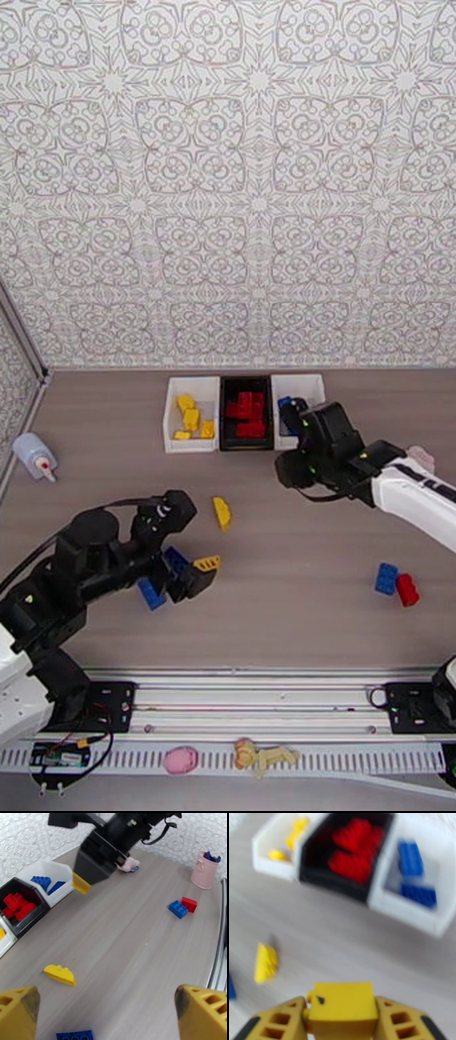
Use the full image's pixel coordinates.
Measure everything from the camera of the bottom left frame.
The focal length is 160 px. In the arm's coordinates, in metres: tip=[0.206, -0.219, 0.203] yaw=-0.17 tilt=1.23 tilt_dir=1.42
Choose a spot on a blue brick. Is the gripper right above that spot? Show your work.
Blue brick: pixel (76, 1035)
Where the gripper would land: (109, 1023)
Gap right in the picture ~ -0.056 m
Gap up in the picture ~ -0.026 m
Picture right, in the arm's axes = (cos(yaw), sin(yaw)) = (cos(-0.17), sin(-0.17)) = (0.986, -0.169)
Picture up, in the arm's axes = (-sin(yaw), cos(yaw)) = (0.169, 0.986)
Move = gap right * picture right + gap up * picture up = -0.056 * (0.986, -0.169) + (-0.026) * (0.169, 0.986) = (-0.060, -0.016) m
Target = tip + move = (0.206, -0.219) + (-0.060, -0.016) = (0.146, -0.235) m
Distance to move = sqrt((-0.060)**2 + (-0.016)**2) = 0.062 m
Lined up (within 0.02 m)? 0.062 >= 0.02, so no
